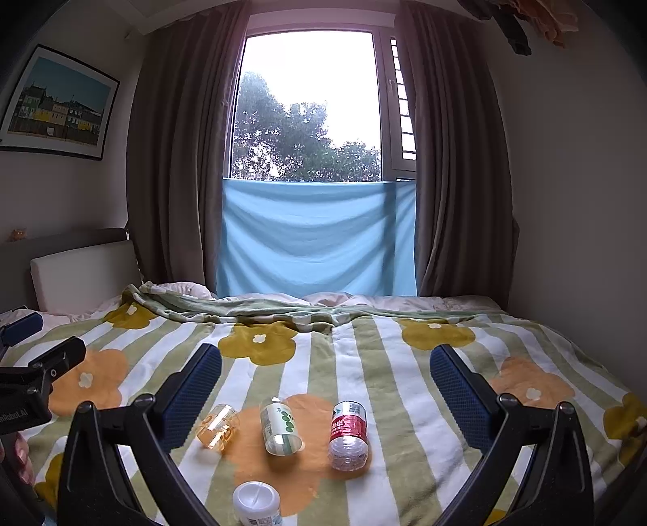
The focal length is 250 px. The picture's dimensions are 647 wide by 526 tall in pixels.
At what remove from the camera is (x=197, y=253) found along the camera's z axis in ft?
3.194

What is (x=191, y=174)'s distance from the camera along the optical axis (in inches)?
36.39

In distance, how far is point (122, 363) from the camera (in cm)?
42.2

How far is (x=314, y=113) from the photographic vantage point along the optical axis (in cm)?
103.8

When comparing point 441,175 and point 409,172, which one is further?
point 409,172

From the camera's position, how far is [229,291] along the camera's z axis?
113.4cm

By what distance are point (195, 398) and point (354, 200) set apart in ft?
3.571

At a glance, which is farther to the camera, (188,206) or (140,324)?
(188,206)

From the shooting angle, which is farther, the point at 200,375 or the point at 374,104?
the point at 374,104

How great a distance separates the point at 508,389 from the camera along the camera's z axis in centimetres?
37.8

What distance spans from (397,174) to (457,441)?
3.482 ft

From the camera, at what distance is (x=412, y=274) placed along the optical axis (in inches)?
43.38

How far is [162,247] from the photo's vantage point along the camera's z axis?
95.4cm

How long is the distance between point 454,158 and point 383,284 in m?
0.664

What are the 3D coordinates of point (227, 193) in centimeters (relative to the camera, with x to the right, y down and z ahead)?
(-45.0, -38.0, 105.4)

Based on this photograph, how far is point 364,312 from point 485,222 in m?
0.646

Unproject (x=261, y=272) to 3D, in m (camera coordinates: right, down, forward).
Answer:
(-0.289, -0.014, 1.128)
